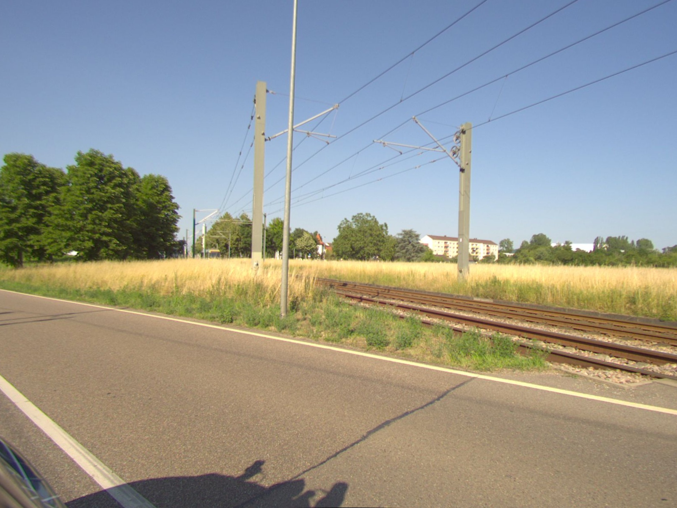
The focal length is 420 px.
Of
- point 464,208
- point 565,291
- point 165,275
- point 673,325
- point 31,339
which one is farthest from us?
point 464,208

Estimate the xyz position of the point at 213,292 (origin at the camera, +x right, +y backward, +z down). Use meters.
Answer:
(-3.84, -13.16, 1.16)

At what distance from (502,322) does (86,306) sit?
482 inches

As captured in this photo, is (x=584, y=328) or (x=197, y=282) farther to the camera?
(x=197, y=282)

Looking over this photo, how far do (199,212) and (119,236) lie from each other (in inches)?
562

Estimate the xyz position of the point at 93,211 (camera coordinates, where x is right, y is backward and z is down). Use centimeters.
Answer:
(-2231, -3908, -377)

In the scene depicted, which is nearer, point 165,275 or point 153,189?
point 165,275

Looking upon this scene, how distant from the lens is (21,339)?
7.71 m

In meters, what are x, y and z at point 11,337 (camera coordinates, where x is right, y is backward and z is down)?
(-6.06, -8.01, 1.50)

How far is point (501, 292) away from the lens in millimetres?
15025

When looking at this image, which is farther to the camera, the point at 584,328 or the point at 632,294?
the point at 632,294

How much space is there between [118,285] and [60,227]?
23812mm

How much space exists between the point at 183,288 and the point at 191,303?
2447 millimetres

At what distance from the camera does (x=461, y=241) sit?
18.2 metres

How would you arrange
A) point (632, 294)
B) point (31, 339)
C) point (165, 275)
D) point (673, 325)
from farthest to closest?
1. point (165, 275)
2. point (632, 294)
3. point (673, 325)
4. point (31, 339)

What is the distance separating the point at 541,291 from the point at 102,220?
3625 centimetres

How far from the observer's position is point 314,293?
11.8 m

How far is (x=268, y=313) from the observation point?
9.57 m

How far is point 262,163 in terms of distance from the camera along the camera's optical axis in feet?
47.8

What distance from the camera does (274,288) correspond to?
11524 mm

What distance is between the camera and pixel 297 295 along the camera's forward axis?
11168mm

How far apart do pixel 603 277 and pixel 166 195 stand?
41.5 meters

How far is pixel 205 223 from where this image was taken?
5348 cm
